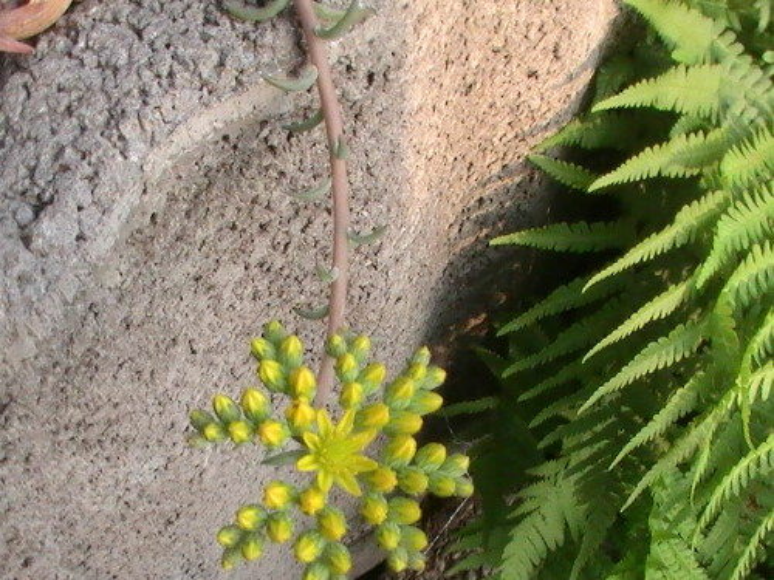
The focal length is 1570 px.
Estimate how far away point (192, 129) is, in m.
0.317
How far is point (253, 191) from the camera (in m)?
0.340
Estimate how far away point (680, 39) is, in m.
0.363
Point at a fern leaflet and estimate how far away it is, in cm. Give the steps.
Position in the image: (669, 235)
Opposite edges: (584, 290), (726, 197)
Span in the image = sqrt((726 - 584)^2 + (290 - 197)^2) = 170 px
Physical span ≈ 3.9 cm
Distance from the camera = focal length * physical span / span in the image = 1570 * 3.9 / 170 = 36.0 cm
